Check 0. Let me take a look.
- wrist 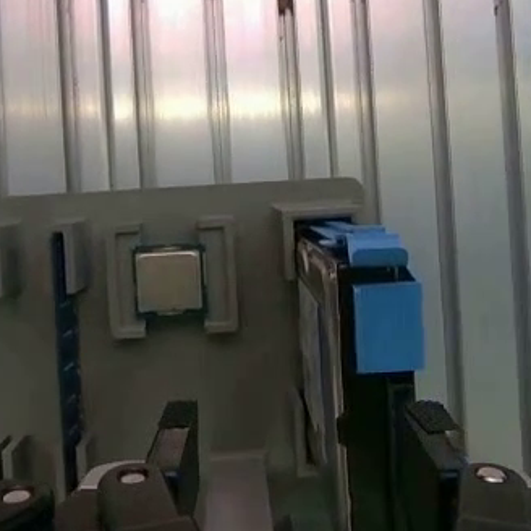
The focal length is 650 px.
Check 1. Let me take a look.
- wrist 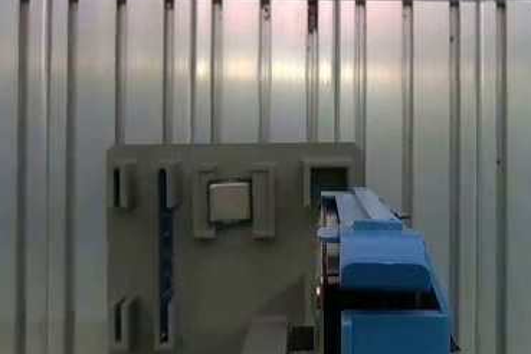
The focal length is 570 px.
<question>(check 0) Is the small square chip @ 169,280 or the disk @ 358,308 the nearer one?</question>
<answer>The disk is closer to the camera.</answer>
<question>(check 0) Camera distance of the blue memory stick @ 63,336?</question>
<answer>I'd say 31.7 centimetres.</answer>
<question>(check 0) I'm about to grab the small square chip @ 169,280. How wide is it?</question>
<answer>That'd be about 3.3 centimetres.</answer>
